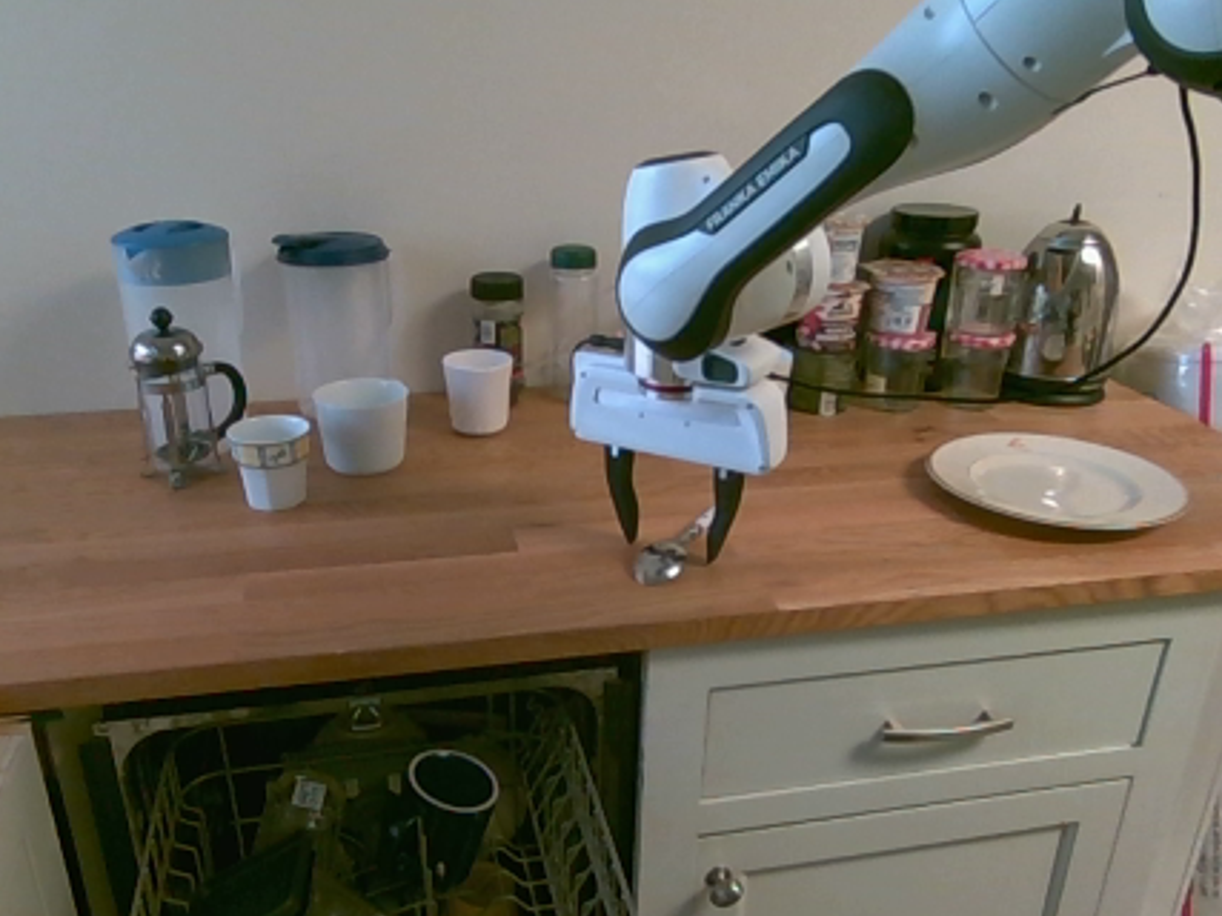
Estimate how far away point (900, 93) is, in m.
0.668
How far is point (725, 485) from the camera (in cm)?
98.5
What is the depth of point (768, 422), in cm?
93.0
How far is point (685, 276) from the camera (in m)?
0.779
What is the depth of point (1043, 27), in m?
0.618
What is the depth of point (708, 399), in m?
0.952
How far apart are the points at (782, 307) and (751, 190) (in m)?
0.130
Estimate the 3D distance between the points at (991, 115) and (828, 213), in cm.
10.6
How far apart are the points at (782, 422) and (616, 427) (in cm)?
15.0
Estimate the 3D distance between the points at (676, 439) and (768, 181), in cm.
30.2
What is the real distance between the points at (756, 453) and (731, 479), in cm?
4.2
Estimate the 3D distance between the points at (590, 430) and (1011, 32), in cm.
49.8
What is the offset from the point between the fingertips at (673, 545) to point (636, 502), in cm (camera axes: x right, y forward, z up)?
-3.4, 0.7, 4.0
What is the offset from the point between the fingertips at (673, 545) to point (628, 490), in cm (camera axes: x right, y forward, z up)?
-4.3, -0.8, 5.0
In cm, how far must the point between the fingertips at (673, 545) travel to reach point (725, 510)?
7.7
